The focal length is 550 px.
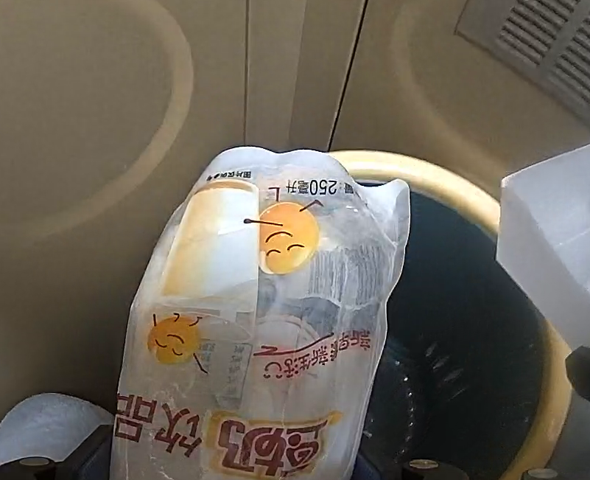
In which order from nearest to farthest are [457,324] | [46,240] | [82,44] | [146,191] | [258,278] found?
[258,278]
[82,44]
[46,240]
[146,191]
[457,324]

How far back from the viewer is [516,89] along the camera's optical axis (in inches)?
12.44

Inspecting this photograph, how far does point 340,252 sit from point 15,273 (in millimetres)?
198

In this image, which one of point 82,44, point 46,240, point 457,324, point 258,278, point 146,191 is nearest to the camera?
point 258,278

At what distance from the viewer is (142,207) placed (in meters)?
0.334

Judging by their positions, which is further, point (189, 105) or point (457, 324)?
point (457, 324)

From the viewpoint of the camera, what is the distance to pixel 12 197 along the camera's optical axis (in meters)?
0.219

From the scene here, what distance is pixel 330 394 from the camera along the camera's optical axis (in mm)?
112

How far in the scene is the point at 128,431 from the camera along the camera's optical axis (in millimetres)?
109

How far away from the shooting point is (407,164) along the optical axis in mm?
403

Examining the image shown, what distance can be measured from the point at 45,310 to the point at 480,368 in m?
0.334

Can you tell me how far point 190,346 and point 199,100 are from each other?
238mm

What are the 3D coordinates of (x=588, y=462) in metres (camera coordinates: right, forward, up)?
(0.205, 0.313, -0.142)

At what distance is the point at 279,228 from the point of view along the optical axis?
0.405ft

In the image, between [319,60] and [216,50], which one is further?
[319,60]

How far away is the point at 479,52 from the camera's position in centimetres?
31.3

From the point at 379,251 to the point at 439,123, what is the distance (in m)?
0.281

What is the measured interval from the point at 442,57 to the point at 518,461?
271 millimetres

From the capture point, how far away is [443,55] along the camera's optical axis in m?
0.331

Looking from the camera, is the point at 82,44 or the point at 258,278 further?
the point at 82,44

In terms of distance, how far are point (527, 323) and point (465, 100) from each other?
6.23 inches

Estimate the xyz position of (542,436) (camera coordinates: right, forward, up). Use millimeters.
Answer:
(171, 327, -125)

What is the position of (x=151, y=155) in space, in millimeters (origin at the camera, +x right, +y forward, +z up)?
(-82, 310, 50)
